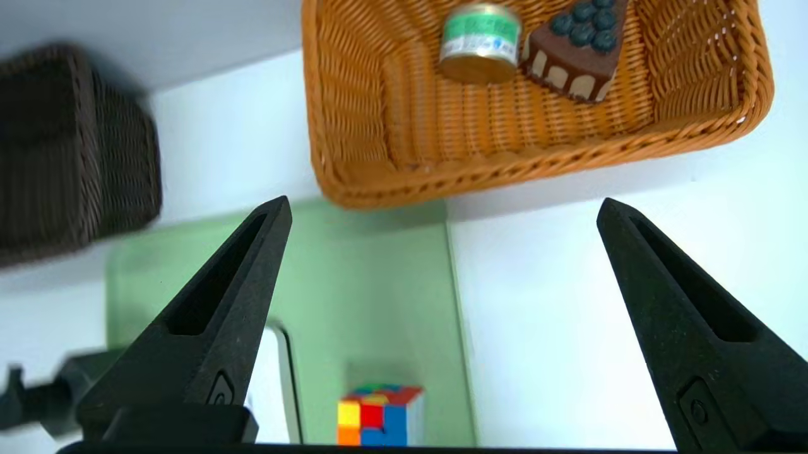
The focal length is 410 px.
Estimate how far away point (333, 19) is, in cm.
33.4
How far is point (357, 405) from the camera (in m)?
0.308
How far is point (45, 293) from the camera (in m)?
0.483
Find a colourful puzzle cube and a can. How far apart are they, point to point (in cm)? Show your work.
Colourful puzzle cube: pixel (380, 412), depth ≈ 30.3 cm
Can: pixel (483, 27), depth ≈ 29.7 cm
Offset in the image plane ≈ 29.3 cm
Depth offset = 30.3 − 29.7 = 0.6 cm
Distance = √(offset in the image plane² + depth offset²) = √(29.3² + 0.6²) = 29.3 cm
